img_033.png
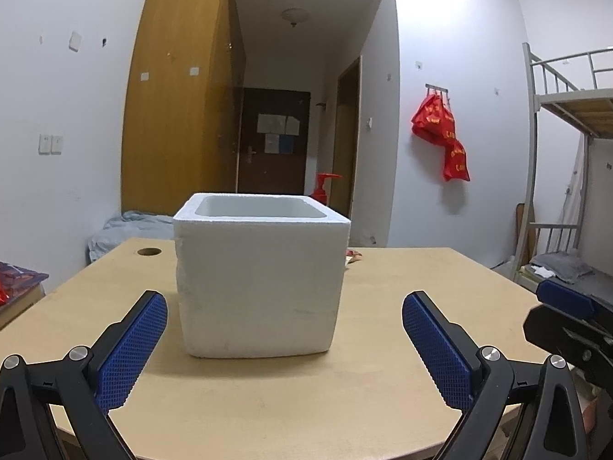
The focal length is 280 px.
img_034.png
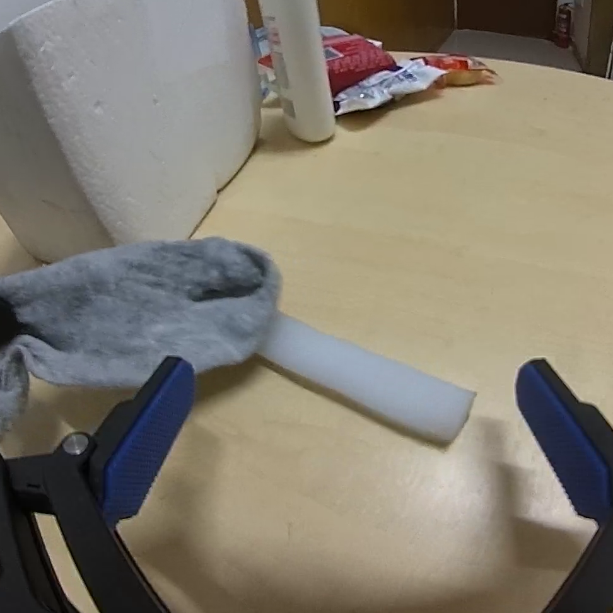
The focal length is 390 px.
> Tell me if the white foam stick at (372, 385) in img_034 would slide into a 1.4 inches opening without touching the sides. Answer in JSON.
{"value": true}
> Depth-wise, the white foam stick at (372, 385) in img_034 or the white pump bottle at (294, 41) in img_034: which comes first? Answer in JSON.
{"value": "white foam stick"}
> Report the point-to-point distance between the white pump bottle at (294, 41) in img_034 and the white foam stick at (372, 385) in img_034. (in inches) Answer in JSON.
{"value_in": 8.7}
